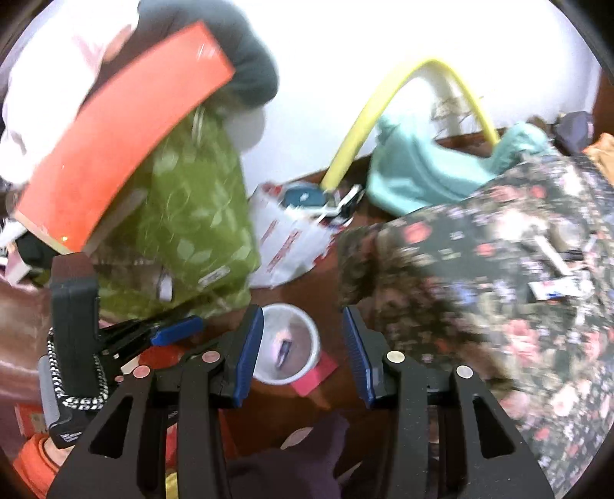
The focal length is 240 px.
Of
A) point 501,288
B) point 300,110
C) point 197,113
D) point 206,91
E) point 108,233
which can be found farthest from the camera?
point 300,110

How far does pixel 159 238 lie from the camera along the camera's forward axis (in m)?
0.297

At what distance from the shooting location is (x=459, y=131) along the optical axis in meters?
0.808

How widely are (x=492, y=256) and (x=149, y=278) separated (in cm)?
53.4

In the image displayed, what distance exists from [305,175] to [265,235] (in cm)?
35.4

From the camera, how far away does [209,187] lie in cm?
31.8

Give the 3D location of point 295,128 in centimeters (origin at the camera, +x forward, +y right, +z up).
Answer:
(69.2, -1.2, 40.5)

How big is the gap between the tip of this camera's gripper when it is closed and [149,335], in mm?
145

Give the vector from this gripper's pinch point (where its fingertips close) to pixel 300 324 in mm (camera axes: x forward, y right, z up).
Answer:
(526, 1, -166)

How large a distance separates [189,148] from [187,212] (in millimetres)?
95

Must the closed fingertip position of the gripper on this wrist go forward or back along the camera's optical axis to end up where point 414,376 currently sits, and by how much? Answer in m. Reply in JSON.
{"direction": "back", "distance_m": 0.066}

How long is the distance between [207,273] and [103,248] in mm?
186

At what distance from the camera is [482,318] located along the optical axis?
0.524ft

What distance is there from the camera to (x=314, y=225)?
0.649 m

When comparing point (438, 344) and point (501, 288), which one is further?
point (438, 344)

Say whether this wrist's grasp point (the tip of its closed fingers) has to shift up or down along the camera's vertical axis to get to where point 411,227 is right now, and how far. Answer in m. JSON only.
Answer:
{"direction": "up", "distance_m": 0.064}

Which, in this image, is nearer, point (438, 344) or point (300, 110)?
point (438, 344)

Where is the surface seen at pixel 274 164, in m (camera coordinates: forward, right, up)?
(0.790, -0.088, 0.316)

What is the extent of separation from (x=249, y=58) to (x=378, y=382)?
1.741 feet

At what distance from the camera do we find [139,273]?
0.348 meters

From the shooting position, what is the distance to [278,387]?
62.0 centimetres

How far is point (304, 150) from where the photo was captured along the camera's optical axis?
0.775m

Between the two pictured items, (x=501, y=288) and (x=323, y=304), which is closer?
(x=501, y=288)

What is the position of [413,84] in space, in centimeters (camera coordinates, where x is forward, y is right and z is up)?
(59.1, 39.5, 58.7)

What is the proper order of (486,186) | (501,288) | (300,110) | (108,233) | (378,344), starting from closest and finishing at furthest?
(378,344) < (501,288) < (108,233) < (486,186) < (300,110)

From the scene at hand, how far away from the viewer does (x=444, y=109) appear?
2.282 feet

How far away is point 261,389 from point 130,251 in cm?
55.2
